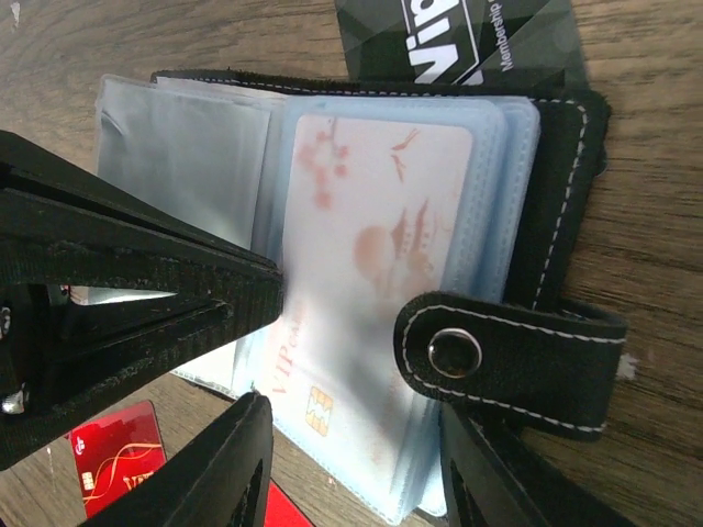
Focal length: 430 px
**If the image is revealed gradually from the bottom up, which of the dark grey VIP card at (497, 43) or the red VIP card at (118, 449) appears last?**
the dark grey VIP card

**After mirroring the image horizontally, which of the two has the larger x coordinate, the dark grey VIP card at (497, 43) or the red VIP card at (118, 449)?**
the red VIP card

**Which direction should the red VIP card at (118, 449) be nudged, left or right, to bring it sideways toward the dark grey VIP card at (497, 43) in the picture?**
right

